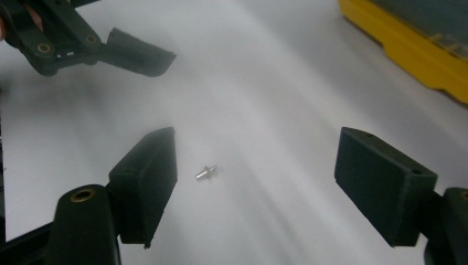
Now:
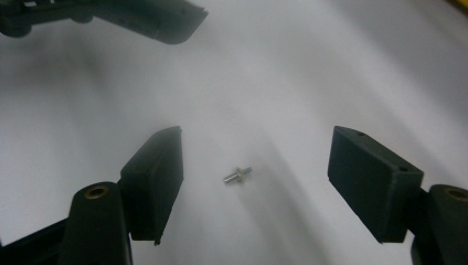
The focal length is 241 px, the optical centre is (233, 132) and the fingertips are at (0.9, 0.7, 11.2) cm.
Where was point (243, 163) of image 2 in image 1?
[211, 162]
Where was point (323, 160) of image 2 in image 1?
[281, 159]
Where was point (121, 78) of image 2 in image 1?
[116, 102]
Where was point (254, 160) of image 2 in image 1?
[220, 160]
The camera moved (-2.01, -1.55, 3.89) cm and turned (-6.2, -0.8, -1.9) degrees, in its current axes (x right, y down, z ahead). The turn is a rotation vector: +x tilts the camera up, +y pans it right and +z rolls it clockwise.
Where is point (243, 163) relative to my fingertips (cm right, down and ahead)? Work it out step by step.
Same point in image 1: (211, 162)
Lens distortion: small
Corrected for the turn = (211, 162) rotated by (6.2, 0.8, 1.9) degrees = (214, 135)
Parallax in x = 214 − 243 = -29 px
Pixels from centre = 214 − 233 = -19 px
Depth = (focal length × move right − pixels from centre × move ahead) / parallax = (241 × (-2.01) − (-19) × 3.89) / (-29) = (-484.41 − (-73.91)) / (-29) = -410.5 / (-29) = 14.2 cm
Right of the camera = (x − centre x) × depth / focal length = (243 − 233) × 14.2 / 241 = 0.6 cm
Down from the camera = (y − centre y) × depth / focal length = (163 − 132) × 14.2 / 241 = 1.8 cm
From the fingertips = (right, down, depth) − fingertips = (0.6, 1.8, 14.2) − (0.9, 0.7, 11.2) = (-0.3, 1.1, 3.0) cm
Between the fingers? no
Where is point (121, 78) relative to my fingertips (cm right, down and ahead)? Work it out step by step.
Same point in image 1: (116, 102)
Lens distortion: small
Corrected for the turn = (116, 102) rotated by (6.2, 0.8, 1.9) degrees = (119, 71)
Parallax in y = 71 − 78 = -7 px, too small to triangulate
Estimated depth ≈ 17.7 cm
Right of the camera = (x − centre x) × depth / focal length = (121 − 233) × 17.7 / 241 = -8.2 cm
Down from the camera = (y − centre y) × depth / focal length = (78 − 132) × 17.7 / 241 = -4.0 cm
From the fingertips = (right, down, depth) − fingertips = (-8.2, -4.0, 17.7) − (0.9, 0.7, 11.2) = (-9.1, -4.7, 6.5) cm
Between the fingers? no
